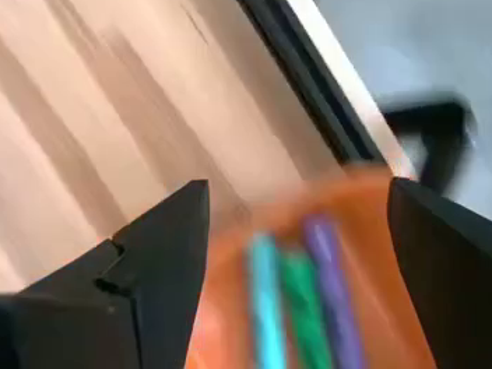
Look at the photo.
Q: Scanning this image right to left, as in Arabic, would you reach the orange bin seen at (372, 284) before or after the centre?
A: before
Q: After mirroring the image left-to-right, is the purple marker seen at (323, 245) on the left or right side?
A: left
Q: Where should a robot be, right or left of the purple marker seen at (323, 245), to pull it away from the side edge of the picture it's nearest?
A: left
